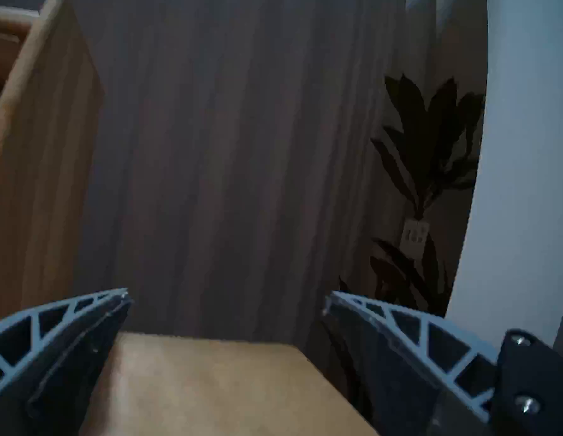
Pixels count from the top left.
Point 42,28 is at a depth of 167 millimeters.
A string stretched from point 152,92 to point 234,318 would measure 870 millimeters.
From the lens, point 292,183 is about 1193 millimeters away.
Point 413,88 appears at a camera distance of 1060 millimeters.
Comparing point 276,200 and point 152,92, the more distant object is point 276,200.
The depth of point 202,115 is 1043 millimeters.
The vector from point 292,183 to point 202,115 has a length of 421 millimeters.
